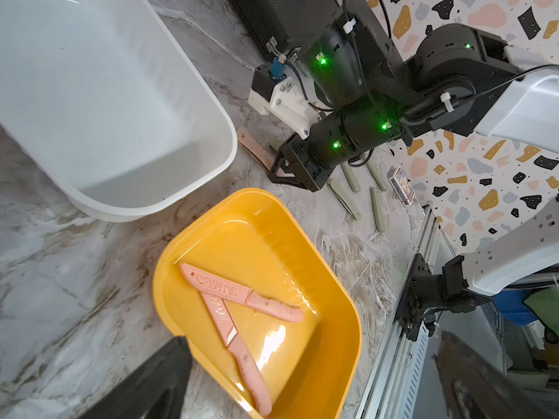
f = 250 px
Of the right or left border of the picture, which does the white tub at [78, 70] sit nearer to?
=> Left
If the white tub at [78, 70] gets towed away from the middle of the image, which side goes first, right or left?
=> Left
